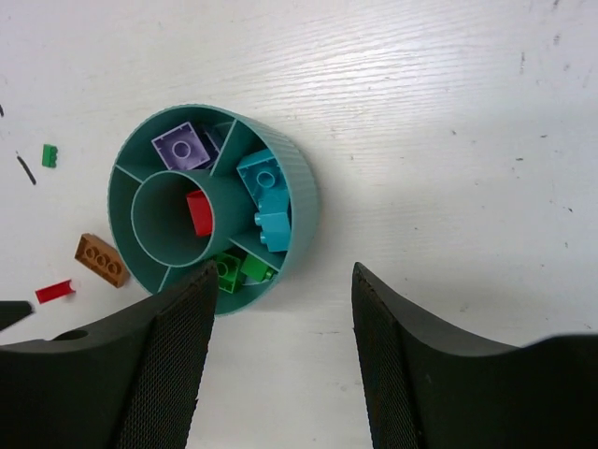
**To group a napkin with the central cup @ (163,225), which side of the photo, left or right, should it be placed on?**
left

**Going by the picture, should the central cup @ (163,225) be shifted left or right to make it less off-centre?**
right

